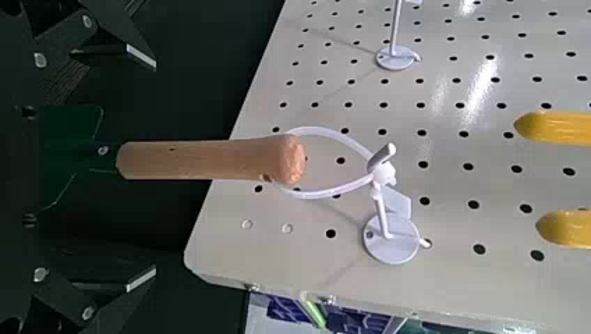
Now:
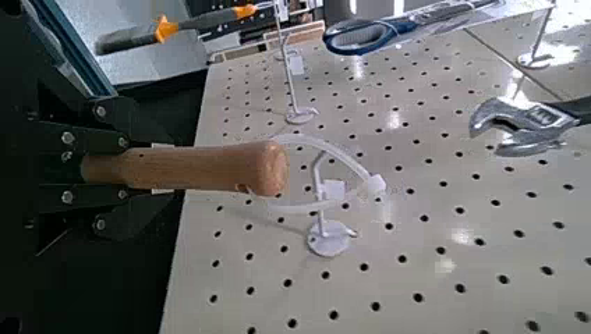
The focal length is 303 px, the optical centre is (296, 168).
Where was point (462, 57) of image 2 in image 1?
out of view
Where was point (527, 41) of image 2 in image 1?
out of view
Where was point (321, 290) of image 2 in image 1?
[378, 89]
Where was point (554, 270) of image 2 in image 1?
out of view
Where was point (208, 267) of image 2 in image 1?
[288, 65]
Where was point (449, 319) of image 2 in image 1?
[482, 121]
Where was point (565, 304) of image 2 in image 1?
out of view
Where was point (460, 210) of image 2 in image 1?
[529, 57]
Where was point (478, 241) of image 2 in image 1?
[536, 80]
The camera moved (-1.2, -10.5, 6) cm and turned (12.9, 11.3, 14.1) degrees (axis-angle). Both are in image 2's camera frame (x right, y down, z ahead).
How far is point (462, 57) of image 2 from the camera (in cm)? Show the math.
Match in image 1: out of view, so can't triangulate
Estimated depth ≈ 38.9 cm
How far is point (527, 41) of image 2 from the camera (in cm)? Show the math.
Match in image 1: out of view, so can't triangulate
Estimated depth ≈ 39.0 cm
